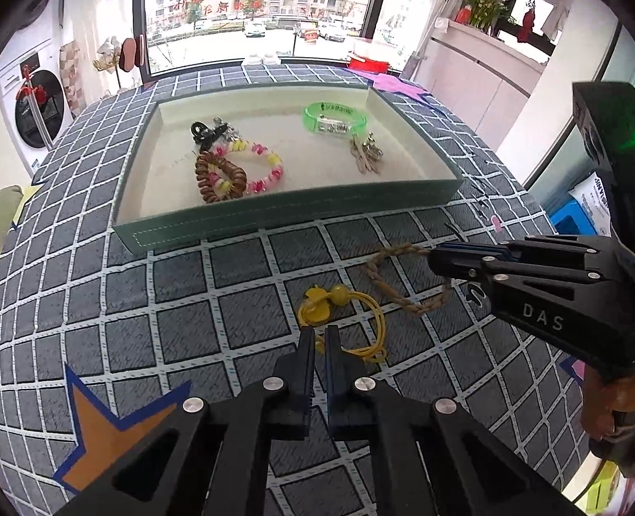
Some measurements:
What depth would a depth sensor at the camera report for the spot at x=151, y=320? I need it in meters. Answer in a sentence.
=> The range from the camera to the spot at x=151, y=320 is 0.134 metres.
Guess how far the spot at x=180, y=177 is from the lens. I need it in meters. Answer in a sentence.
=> The camera is separated from the spot at x=180, y=177 by 0.199 metres.
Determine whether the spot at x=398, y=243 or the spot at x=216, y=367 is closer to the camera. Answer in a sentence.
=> For the spot at x=398, y=243 versus the spot at x=216, y=367, closer to the camera is the spot at x=216, y=367.
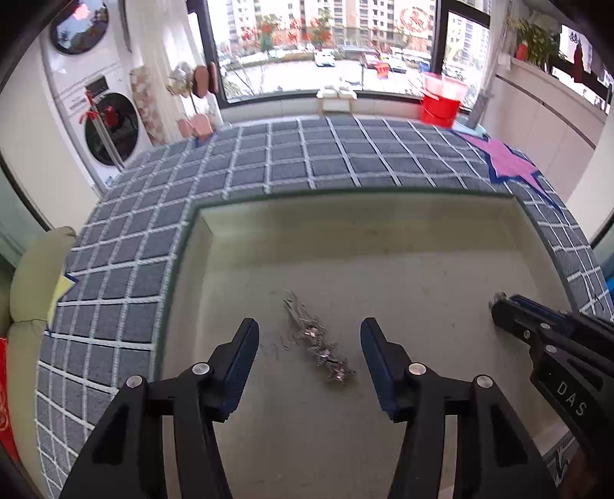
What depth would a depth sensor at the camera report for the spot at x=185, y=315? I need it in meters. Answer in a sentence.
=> The range from the camera to the spot at x=185, y=315 is 0.131 metres.
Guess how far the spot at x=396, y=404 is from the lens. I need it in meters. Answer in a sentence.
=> The camera is separated from the spot at x=396, y=404 by 0.063 metres.
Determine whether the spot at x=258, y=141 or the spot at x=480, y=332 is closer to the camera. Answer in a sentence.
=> For the spot at x=258, y=141 versus the spot at x=480, y=332, closer to the camera is the spot at x=480, y=332.
